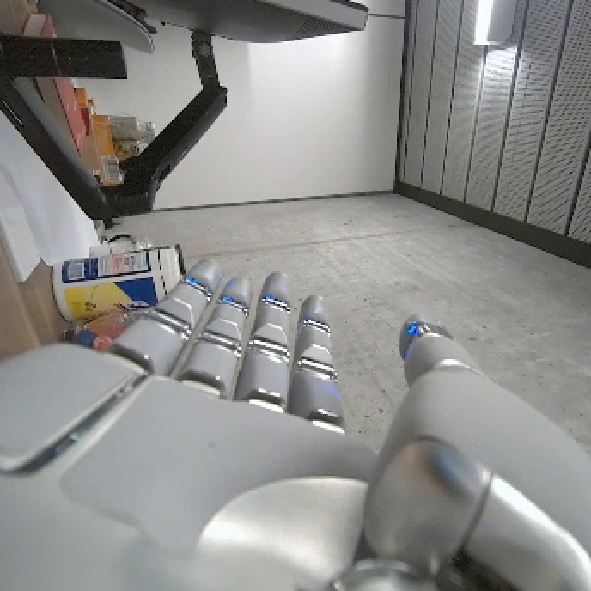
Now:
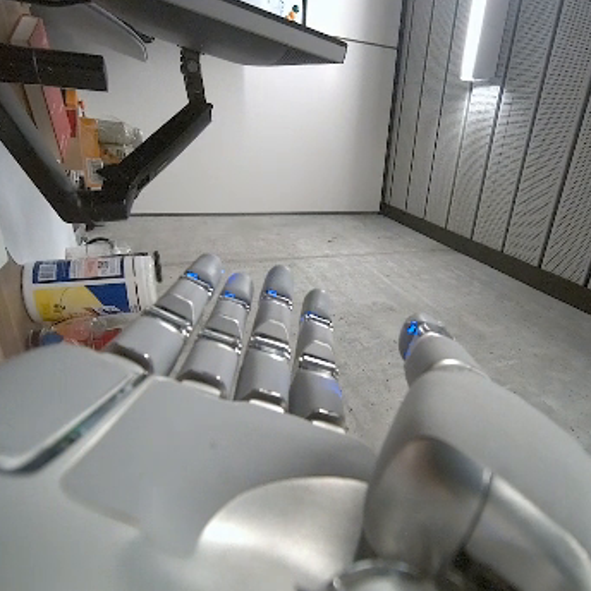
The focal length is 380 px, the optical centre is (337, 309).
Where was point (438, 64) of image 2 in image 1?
[450, 29]
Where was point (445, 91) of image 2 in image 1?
[458, 58]
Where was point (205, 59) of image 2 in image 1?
[216, 41]
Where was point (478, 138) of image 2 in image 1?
[495, 105]
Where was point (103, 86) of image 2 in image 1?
[123, 73]
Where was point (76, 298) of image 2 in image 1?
[105, 295]
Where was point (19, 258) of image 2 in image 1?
[48, 259]
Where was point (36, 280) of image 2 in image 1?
[66, 280]
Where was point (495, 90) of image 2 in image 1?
[512, 51]
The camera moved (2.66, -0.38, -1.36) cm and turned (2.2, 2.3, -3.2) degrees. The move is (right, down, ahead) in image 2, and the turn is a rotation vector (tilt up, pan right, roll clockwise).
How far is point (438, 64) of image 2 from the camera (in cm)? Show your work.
Match in image 1: (450, 29)
Lens distortion: small, but non-square pixels can throw off triangulation
Depth ≈ 192.5 cm
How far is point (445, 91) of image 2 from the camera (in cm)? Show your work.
Match in image 1: (458, 58)
Lens distortion: small, but non-square pixels can throw off triangulation
Depth ≈ 189.8 cm
